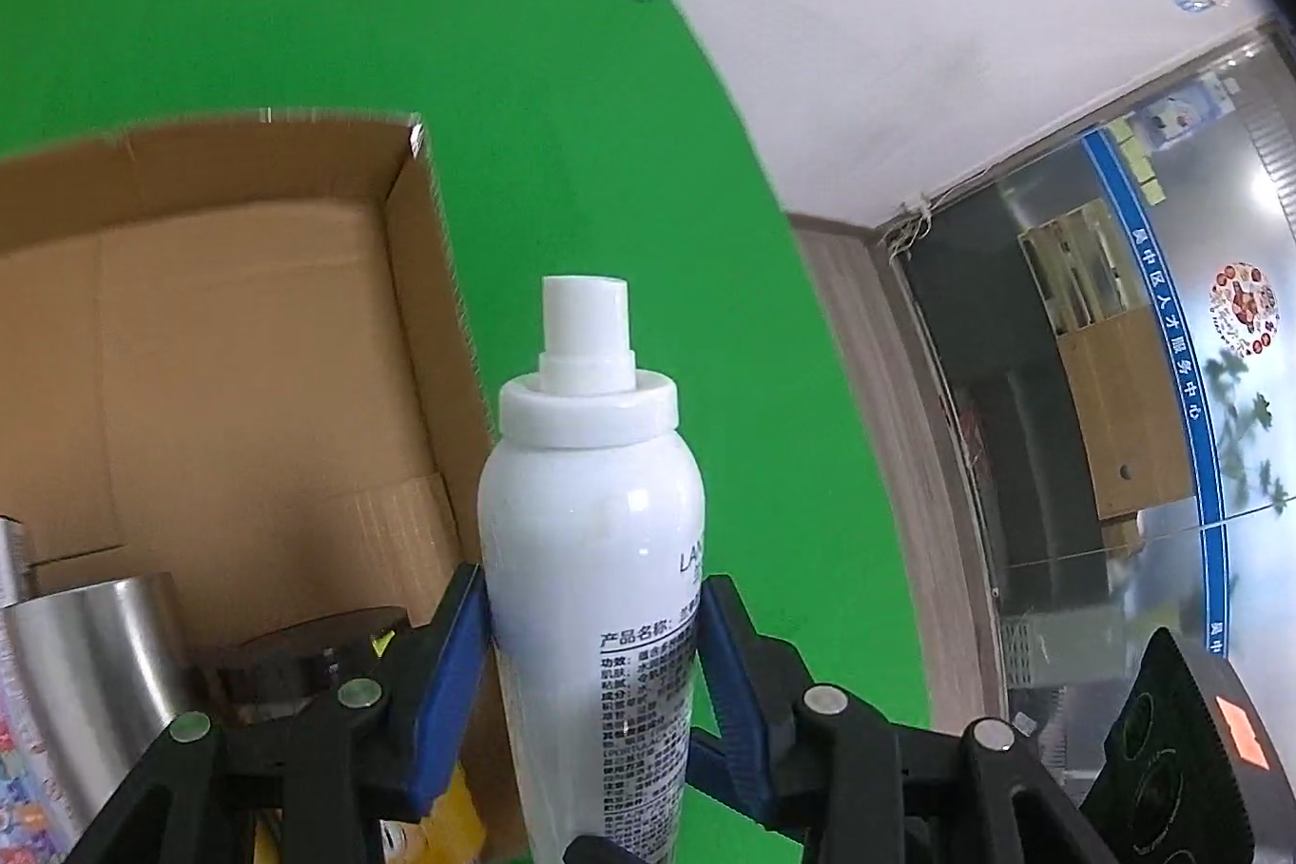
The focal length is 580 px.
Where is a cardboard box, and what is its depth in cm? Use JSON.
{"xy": [184, 349], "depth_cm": 23.0}
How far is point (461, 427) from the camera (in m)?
0.255
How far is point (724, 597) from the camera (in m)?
0.103
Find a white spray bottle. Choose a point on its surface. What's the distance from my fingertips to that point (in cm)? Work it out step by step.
Where the fingertips would meet: at (592, 577), depth ≈ 13.1 cm
White spray bottle: at (590, 494), depth ≈ 9.0 cm
Ahead = object depth − fingertip depth = 9.0 − 13.1 = -4.1 cm
Right of the fingertips ≈ 0.0 cm
Down from the fingertips ≈ -2.4 cm
Total distance = √(ahead² + right² + down²) = √((-4.1)² + 0.0² + (-2.4)²) = 4.8 cm
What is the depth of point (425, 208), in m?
0.258
